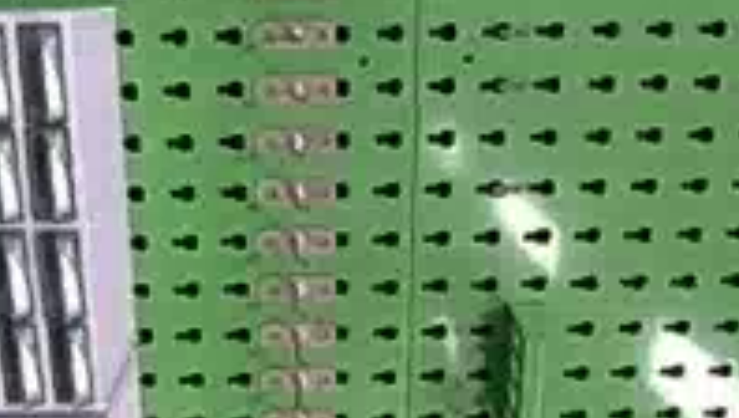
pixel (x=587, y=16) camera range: 75.8 cm
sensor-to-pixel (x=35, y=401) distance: 64.9 cm
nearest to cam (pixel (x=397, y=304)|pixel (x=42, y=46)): pixel (x=42, y=46)
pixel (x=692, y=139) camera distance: 80.4 cm
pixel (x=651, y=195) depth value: 81.1 cm
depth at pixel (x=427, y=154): 78.0 cm
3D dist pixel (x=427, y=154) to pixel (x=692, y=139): 25.5 cm
